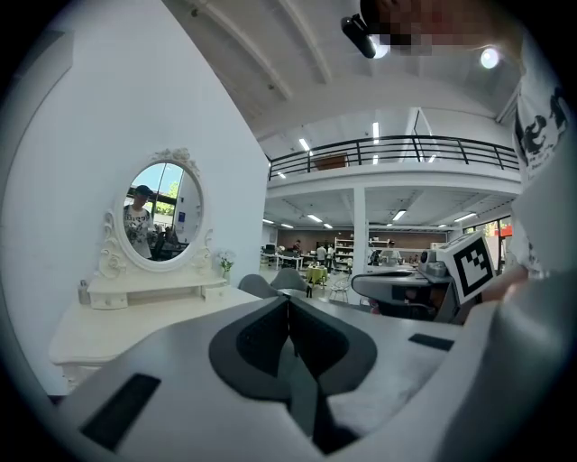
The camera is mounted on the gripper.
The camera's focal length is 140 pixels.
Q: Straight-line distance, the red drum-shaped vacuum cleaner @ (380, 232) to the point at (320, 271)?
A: not in the image
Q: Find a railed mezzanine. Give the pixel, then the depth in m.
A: (397, 171), 2.20 m
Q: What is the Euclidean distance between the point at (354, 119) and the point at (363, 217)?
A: 3.40 m
